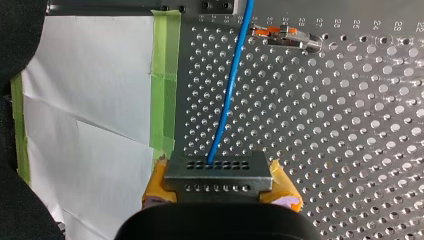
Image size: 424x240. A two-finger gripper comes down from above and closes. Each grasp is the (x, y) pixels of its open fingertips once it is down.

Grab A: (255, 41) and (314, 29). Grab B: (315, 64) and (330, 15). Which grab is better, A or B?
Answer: A

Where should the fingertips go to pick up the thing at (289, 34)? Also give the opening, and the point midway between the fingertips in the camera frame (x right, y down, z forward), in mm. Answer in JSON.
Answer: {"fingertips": [[279, 55], [285, 13]], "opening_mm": 31, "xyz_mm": [54, -74, 238]}

